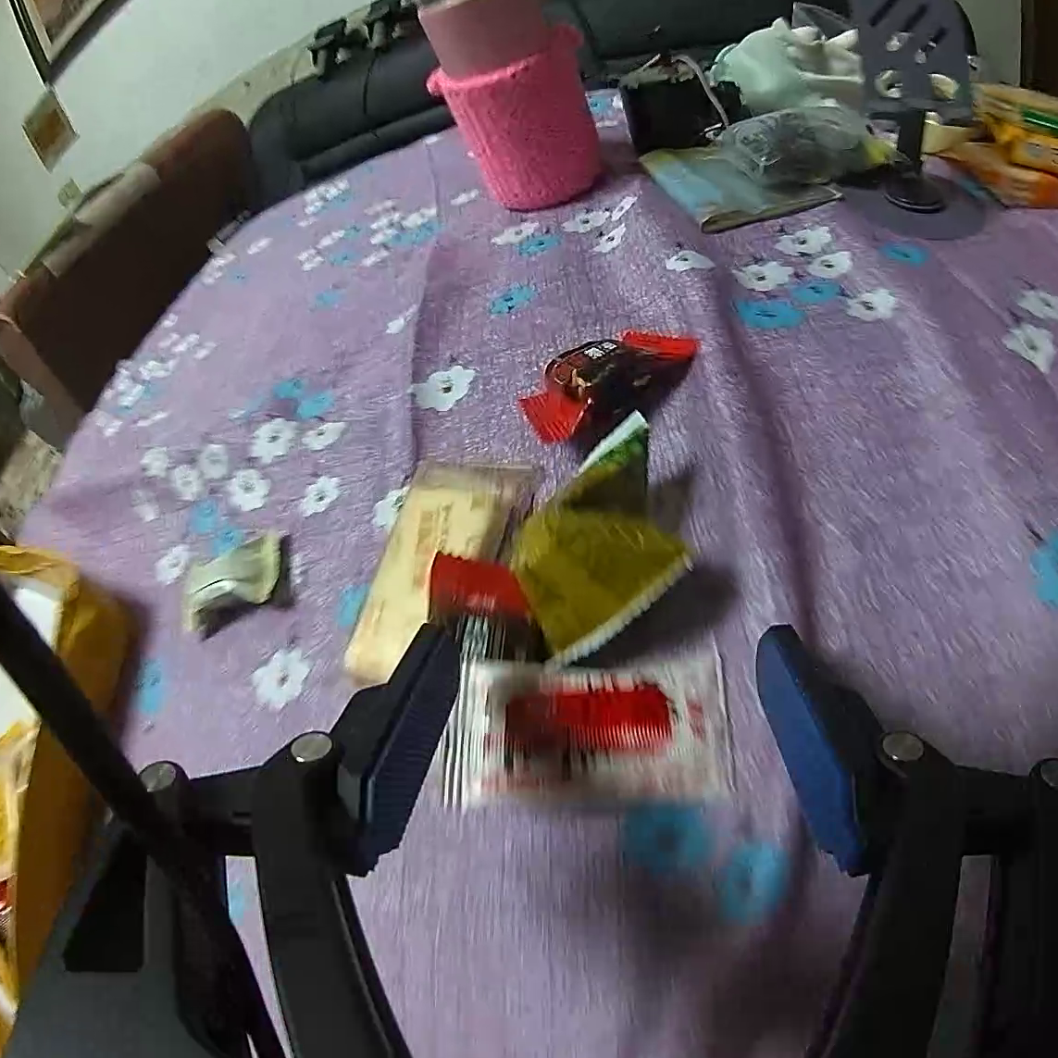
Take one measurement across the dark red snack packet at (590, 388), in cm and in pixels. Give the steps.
Real span: about 6.2 cm
Edges: (529, 422), (686, 337)
Apparent span = sqrt((686 - 529)^2 + (422 - 337)^2) = 179 px
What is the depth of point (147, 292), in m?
1.00
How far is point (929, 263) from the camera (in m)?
0.20
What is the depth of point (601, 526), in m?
0.14
